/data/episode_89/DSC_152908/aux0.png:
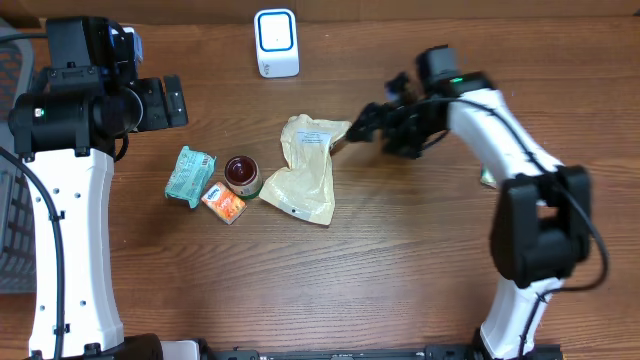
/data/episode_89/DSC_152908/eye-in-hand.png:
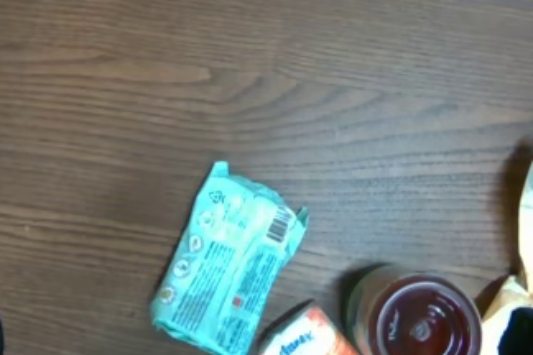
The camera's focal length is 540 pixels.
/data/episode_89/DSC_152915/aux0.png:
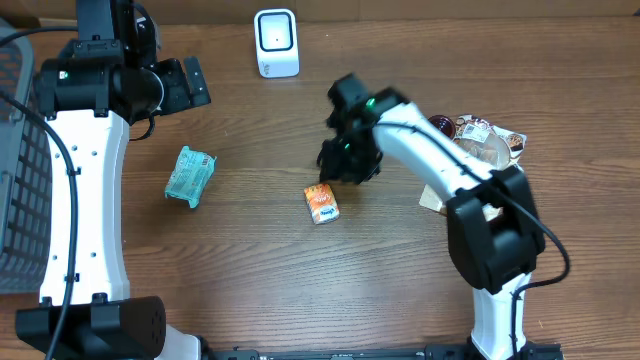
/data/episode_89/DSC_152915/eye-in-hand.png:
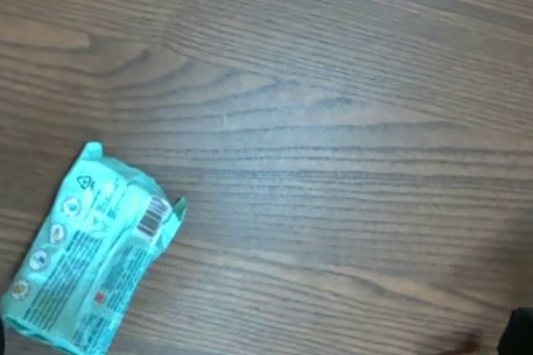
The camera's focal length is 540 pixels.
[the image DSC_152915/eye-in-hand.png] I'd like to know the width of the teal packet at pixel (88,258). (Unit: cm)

6.8

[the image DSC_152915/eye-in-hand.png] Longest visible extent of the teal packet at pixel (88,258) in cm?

11.5

